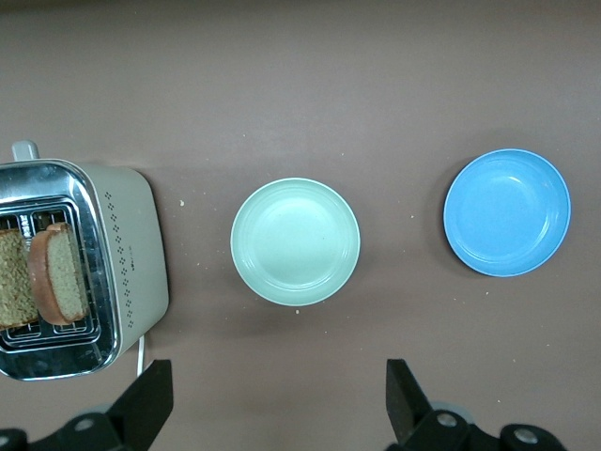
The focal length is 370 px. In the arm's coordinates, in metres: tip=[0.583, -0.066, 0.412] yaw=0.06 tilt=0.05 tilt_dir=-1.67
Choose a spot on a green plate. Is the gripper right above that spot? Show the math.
Green plate: at (295, 243)
Going straight down, the gripper lands at: (299, 233)
Gap right in the picture ~ -0.007 m
Gap up in the picture ~ -0.016 m
Picture right, in the arm's axes = (cos(yaw), sin(yaw)) = (cos(0.06), sin(0.06)) = (0.998, 0.060)
Picture up, in the arm's axes = (-sin(yaw), cos(yaw)) = (-0.060, 0.998)
Move = gap right * picture right + gap up * picture up = -0.007 * (0.998, 0.060) + (-0.016) * (-0.060, 0.998) = (-0.006, -0.016) m
Target = tip + move = (0.583, -0.066) + (-0.006, -0.016) = (0.577, -0.082) m
Distance to move = sqrt((-0.006)**2 + (-0.016)**2) = 0.017 m
Lined up (within 0.02 m)? 0.017 < 0.02, so yes
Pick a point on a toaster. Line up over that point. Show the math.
Toaster: at (105, 202)
Going straight down, the gripper lands at: (299, 233)
Gap right in the picture ~ -0.222 m
Gap up in the picture ~ 0.063 m
Picture right, in the arm's axes = (cos(yaw), sin(yaw)) = (cos(0.06), sin(0.06)) = (0.998, 0.060)
Picture up, in the arm's axes = (-sin(yaw), cos(yaw)) = (-0.060, 0.998)
Move = gap right * picture right + gap up * picture up = -0.222 * (0.998, 0.060) + 0.063 * (-0.060, 0.998) = (-0.225, 0.050) m
Target = tip + move = (0.583, -0.066) + (-0.225, 0.050) = (0.358, -0.016) m
Distance to move = sqrt((-0.225)**2 + 0.050**2) = 0.230 m
Lined up already (within 0.02 m)? 0.230 >= 0.02, so no
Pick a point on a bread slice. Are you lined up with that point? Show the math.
Bread slice: at (54, 267)
Going straight down, the gripper lands at: (299, 233)
Gap right in the picture ~ -0.246 m
Gap up in the picture ~ 0.001 m
Picture right, in the arm's axes = (cos(yaw), sin(yaw)) = (cos(0.06), sin(0.06)) = (0.998, 0.060)
Picture up, in the arm's axes = (-sin(yaw), cos(yaw)) = (-0.060, 0.998)
Move = gap right * picture right + gap up * picture up = -0.246 * (0.998, 0.060) + 0.001 * (-0.060, 0.998) = (-0.246, -0.014) m
Target = tip + move = (0.583, -0.066) + (-0.246, -0.014) = (0.337, -0.080) m
Distance to move = sqrt((-0.246)**2 + (-0.014)**2) = 0.246 m
Lined up (within 0.02 m)? 0.246 >= 0.02, so no
